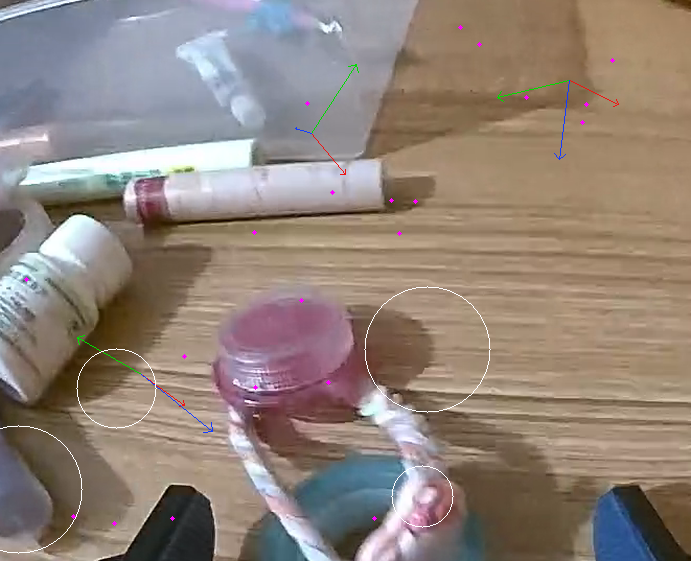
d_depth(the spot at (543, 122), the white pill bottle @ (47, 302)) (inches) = 2.3
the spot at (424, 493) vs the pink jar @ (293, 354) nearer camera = spot at (424, 493)
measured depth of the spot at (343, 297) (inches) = 6.7
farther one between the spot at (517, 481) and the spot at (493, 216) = spot at (493, 216)
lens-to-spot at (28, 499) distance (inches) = 5.0
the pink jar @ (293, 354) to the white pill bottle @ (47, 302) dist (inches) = 2.8
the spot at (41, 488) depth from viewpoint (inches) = 5.2
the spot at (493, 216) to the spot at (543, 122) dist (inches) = 2.2
